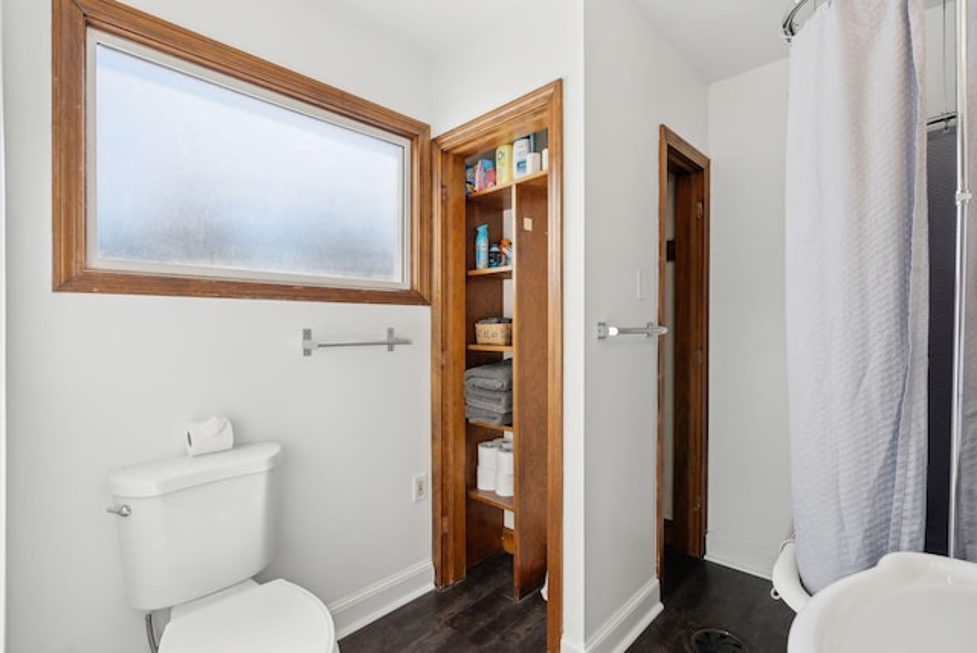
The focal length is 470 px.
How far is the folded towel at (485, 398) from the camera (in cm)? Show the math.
Endpoints: (464, 397), (512, 402)
Physical span ≈ 20.8 cm
Span in pixels = sqrt((512 - 464)^2 + (402 - 397)^2) = 48 px
Depth = focal length * physical span / span in pixels = 470 * 20.8 / 48 = 203.7 cm
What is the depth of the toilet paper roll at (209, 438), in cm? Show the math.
Endpoints: (185, 436), (234, 436)
Physical span ≈ 14.7 cm
Span in pixels = 234 - 185 = 49 px
Depth = focal length * physical span / span in pixels = 470 * 14.7 / 49 = 141.0 cm
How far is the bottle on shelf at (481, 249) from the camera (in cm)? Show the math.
Endpoints: (482, 223), (481, 269)
Physical span ≈ 21.1 cm
Span in pixels = sqrt((482 - 481)^2 + (269 - 223)^2) = 46 px
Depth = focal length * physical span / span in pixels = 470 * 21.1 / 46 = 215.6 cm
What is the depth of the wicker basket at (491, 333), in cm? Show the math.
Endpoints: (475, 333), (512, 333)
Physical span ≈ 16.4 cm
Span in pixels = 512 - 475 = 37 px
Depth = focal length * physical span / span in pixels = 470 * 16.4 / 37 = 208.3 cm
